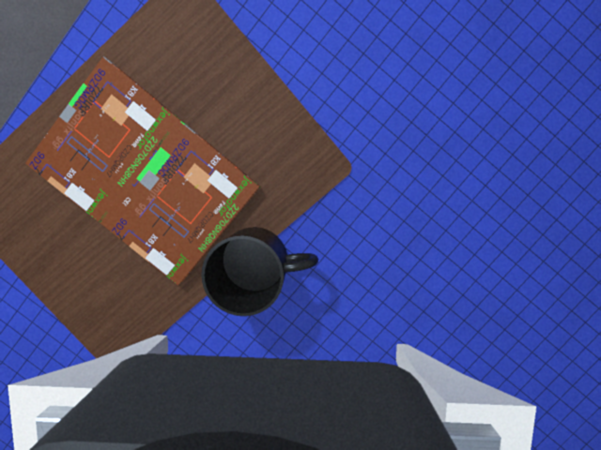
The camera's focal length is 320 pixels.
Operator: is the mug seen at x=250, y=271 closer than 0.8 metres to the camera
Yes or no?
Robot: yes
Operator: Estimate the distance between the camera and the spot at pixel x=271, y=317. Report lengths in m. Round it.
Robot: 0.41
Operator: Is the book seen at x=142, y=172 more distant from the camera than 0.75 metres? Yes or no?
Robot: no
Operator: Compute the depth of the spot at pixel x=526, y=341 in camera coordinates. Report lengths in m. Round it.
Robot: 0.41
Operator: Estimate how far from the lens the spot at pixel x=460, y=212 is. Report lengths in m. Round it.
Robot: 0.39
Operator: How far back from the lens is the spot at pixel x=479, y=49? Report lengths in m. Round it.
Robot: 0.37
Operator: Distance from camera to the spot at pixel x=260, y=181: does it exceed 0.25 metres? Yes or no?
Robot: yes
